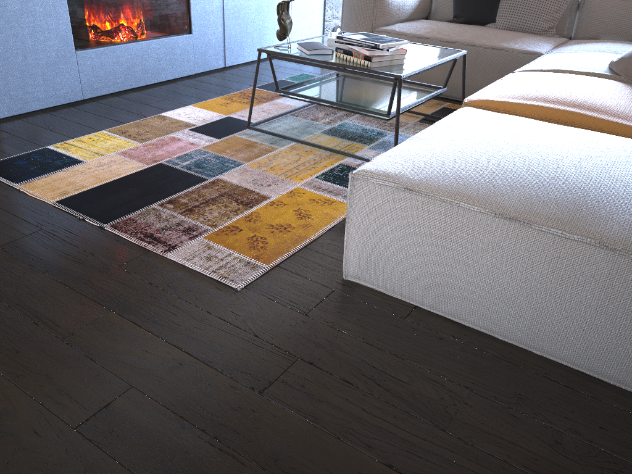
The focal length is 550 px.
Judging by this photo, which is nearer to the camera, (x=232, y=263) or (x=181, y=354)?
(x=181, y=354)

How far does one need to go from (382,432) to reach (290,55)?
186 centimetres

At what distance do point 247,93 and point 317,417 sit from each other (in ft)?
8.52

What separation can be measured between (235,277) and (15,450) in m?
0.72

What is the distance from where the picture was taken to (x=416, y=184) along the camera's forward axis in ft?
4.65

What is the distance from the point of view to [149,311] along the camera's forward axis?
147cm

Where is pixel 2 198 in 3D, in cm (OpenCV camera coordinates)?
(-115, -15, 201)

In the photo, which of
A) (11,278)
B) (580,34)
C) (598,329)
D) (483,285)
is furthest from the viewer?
(580,34)

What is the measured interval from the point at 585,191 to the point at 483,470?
714mm

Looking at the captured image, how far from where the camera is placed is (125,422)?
45.0 inches

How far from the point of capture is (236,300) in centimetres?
153

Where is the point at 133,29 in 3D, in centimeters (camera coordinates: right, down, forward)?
(-108, -125, 324)

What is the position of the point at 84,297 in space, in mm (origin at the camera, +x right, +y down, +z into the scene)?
(-638, 158, 1510)

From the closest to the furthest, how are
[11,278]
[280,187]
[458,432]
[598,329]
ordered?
[458,432] < [598,329] < [11,278] < [280,187]

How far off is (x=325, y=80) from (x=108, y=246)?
5.55 ft

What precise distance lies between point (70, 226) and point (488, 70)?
8.42 ft

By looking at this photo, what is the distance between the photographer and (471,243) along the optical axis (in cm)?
136

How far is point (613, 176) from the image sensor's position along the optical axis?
4.59ft

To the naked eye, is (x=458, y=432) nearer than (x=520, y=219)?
Yes

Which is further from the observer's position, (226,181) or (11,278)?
(226,181)

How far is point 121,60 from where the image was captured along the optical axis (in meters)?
3.22

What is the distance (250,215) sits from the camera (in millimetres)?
1969

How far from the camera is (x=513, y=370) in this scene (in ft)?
4.39
